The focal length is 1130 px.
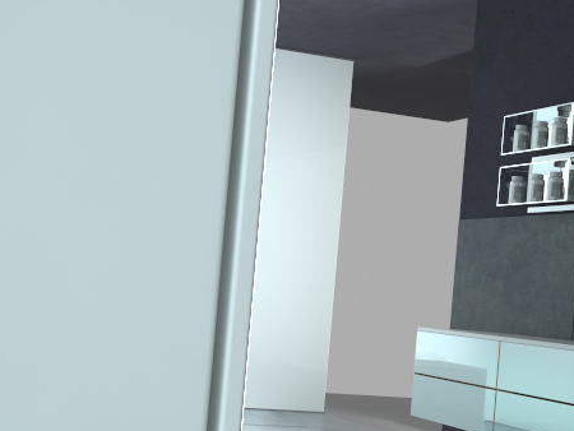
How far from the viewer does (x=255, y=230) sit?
28.8 inches

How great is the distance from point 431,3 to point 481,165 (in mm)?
2245

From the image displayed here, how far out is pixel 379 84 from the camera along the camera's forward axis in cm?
1353

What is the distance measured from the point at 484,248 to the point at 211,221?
730 cm

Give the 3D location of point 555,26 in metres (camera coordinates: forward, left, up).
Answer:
(7.44, -1.72, 1.21)

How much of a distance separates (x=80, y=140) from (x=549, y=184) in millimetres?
6450

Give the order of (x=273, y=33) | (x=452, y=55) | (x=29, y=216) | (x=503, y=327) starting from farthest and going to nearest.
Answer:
1. (x=452, y=55)
2. (x=503, y=327)
3. (x=273, y=33)
4. (x=29, y=216)

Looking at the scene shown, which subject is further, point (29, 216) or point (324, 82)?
point (324, 82)

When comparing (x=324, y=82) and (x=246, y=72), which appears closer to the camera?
(x=246, y=72)

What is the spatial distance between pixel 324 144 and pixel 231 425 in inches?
449

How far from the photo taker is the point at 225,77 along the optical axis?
73cm

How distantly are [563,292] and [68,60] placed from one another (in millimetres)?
6592

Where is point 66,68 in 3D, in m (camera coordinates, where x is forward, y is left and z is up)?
(0.69, 0.13, 0.09)

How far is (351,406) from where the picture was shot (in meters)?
13.3

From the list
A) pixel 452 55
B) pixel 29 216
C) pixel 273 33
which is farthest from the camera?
pixel 452 55

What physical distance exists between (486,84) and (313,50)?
13.3 ft

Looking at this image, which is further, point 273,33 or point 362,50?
point 362,50

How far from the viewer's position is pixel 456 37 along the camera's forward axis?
35.9ft

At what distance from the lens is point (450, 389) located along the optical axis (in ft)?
21.9

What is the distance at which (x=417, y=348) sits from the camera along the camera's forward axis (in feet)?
23.3

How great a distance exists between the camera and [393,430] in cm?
1110

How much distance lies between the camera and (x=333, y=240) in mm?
12089

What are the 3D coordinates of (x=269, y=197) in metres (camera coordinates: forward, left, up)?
(11.83, 0.18, 0.19)
